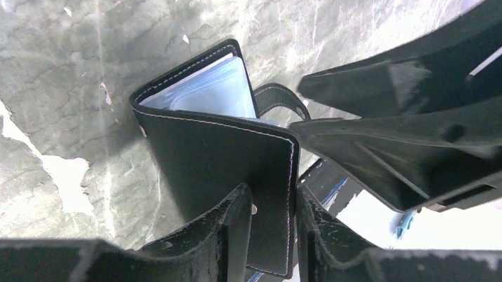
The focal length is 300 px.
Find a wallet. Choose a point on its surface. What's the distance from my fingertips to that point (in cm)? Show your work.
Where the fingertips would meet: pixel (273, 187), depth ≈ 14.9 cm
Wallet: pixel (221, 148), depth ≈ 13.8 cm
Ahead = object depth - fingertip depth = 13.8 - 14.9 = -1.1 cm
Right of the fingertips ≈ -2.3 cm
Down from the fingertips ≈ -1.9 cm
Straight-line distance = √(ahead² + right² + down²) = √((-1.1)² + (-2.3)² + (-1.9)²) = 3.2 cm
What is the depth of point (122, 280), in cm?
3.7
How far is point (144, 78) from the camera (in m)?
0.15
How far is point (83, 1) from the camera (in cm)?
12.0
